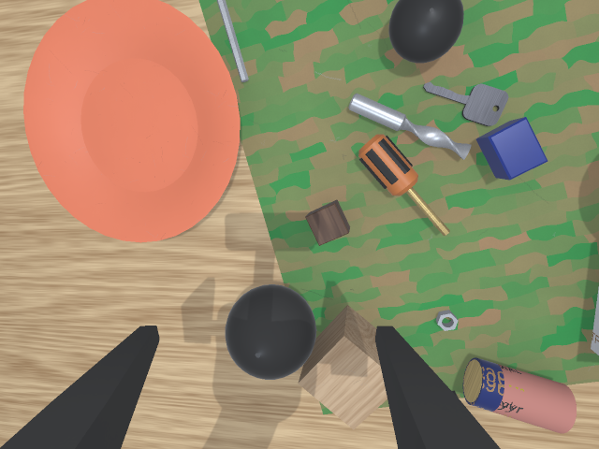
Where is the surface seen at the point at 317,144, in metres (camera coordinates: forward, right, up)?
(0.257, 0.014, 0.059)

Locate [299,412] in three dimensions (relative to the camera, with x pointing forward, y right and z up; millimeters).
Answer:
(304, 0, -165)

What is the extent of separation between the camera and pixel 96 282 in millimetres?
317

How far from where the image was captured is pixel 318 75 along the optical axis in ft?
0.81

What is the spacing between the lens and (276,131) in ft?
0.85

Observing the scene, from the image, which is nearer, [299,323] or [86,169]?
[299,323]

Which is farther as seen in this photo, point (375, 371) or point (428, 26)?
point (375, 371)

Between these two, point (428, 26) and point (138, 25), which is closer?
point (428, 26)

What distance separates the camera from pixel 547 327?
0.25 metres

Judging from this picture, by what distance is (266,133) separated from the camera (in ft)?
0.86

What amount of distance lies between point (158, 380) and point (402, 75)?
333mm

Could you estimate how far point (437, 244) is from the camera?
10.04 inches

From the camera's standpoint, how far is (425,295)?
26.4 centimetres

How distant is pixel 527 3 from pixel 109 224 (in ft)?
1.10

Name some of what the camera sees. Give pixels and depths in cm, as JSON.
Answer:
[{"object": "nut", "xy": [449, 325], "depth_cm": 26.1}, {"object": "screwdriver", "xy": [395, 173], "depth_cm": 22.9}, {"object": "ball", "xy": [270, 332], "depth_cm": 22.3}, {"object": "block", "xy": [512, 149], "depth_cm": 21.0}]

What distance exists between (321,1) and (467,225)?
0.19 metres

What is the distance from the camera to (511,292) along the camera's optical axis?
0.25 meters

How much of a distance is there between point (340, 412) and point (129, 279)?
0.688 feet
